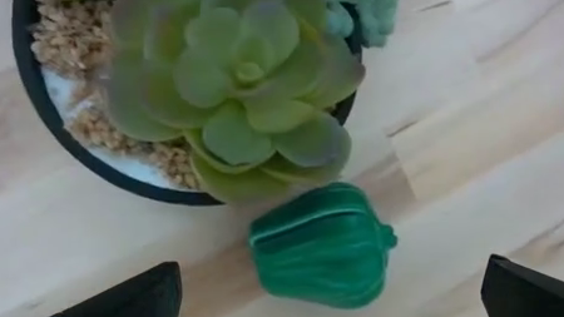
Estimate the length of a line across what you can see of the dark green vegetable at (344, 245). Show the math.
True span ~ 5.6 cm
Endpoints: (259, 276), (392, 228)
Span in the image = sqrt((392 - 259)**2 + (276 - 228)**2) = 141 px
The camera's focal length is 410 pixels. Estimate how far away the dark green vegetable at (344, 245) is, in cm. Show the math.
Distance from the camera = focal length * true span / span in the image = 410 * 5.6 / 141 = 16.3 cm
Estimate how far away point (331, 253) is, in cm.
15.1
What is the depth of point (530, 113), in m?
0.211
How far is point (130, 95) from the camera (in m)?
0.101
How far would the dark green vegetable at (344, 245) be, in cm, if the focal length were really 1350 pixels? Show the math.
Distance from the camera = focal length * true span / span in the image = 1350 * 5.6 / 141 = 53.6 cm
